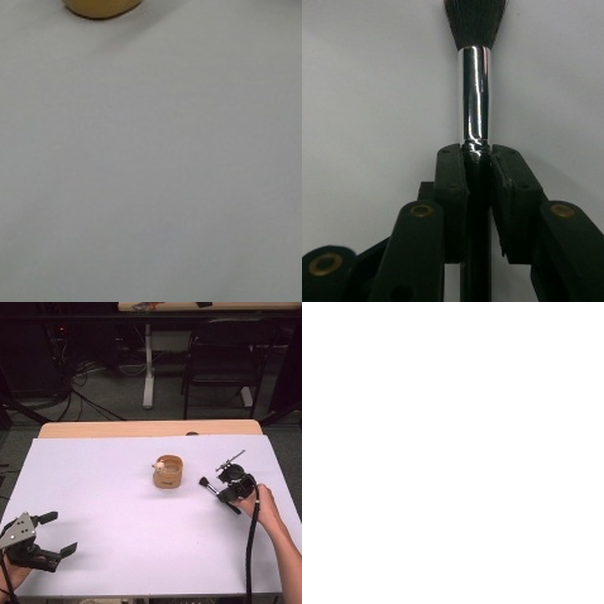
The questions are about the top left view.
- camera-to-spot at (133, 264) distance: 187 millimeters
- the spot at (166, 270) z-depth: 187 millimeters
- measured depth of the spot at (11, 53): 308 millimeters
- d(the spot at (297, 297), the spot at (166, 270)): 58 millimeters
